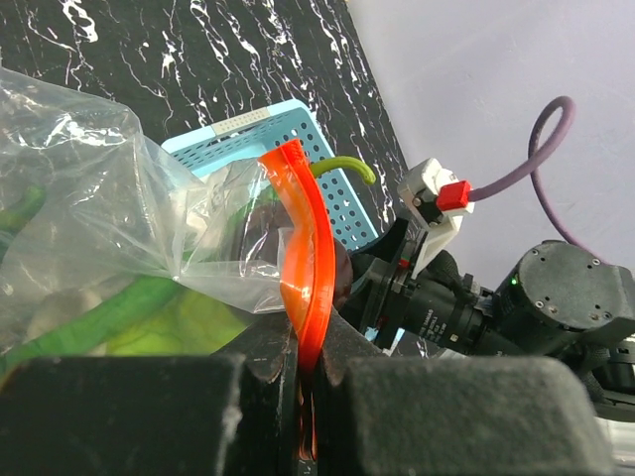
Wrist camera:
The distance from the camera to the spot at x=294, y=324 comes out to 0.099 m.
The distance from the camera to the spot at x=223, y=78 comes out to 0.484 m.
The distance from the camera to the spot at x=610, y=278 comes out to 0.226 m.
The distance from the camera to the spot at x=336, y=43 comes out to 0.703 m.
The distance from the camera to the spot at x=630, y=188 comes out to 0.596 m.
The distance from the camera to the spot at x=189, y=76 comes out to 0.446 m.
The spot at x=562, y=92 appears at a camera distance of 0.626 m.
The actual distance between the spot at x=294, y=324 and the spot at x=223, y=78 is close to 0.457 m.
